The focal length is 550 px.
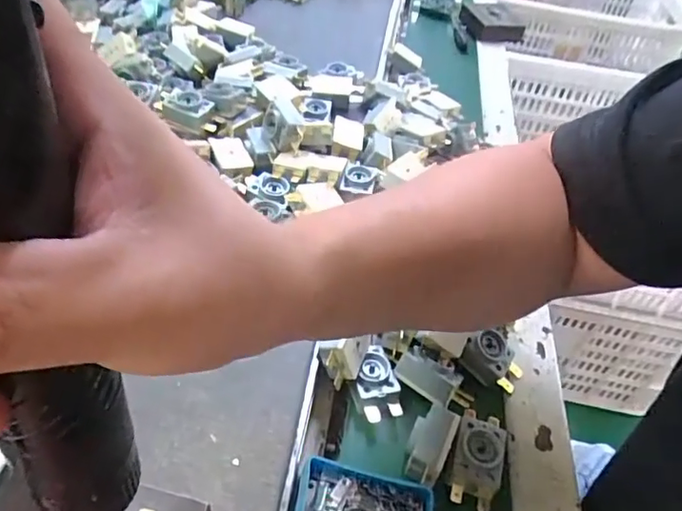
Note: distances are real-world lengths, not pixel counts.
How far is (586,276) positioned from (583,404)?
1.05 meters

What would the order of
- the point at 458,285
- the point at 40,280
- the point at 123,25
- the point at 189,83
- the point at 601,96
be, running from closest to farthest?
the point at 40,280, the point at 458,285, the point at 189,83, the point at 123,25, the point at 601,96

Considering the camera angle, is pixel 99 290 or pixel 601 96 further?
pixel 601 96

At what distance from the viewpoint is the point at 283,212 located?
15.52 inches

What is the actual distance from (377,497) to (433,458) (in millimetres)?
38

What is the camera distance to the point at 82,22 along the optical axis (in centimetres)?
54.7

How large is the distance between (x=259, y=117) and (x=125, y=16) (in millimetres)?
239

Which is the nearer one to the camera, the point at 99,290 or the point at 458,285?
the point at 99,290

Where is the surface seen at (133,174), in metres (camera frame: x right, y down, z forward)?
(-0.044, -0.017, 0.114)

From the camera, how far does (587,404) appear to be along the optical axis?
1.21 m

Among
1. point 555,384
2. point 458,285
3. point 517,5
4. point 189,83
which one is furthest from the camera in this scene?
point 517,5

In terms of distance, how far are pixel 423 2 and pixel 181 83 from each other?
0.46 metres

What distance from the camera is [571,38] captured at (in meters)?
1.31

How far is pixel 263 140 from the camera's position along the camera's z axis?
17.34 inches

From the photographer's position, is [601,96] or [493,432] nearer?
[493,432]

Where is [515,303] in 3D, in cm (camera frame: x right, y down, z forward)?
(8.7, 2.3, 28.2)

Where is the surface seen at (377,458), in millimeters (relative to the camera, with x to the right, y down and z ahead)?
(21, 121, 338)

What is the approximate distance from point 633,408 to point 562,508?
3.269 ft

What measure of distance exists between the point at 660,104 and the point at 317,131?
0.25 m

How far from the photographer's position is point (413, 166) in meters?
0.46

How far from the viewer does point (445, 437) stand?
325mm

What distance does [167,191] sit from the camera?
12.0 centimetres

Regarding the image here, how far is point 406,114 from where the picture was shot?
1.820 feet
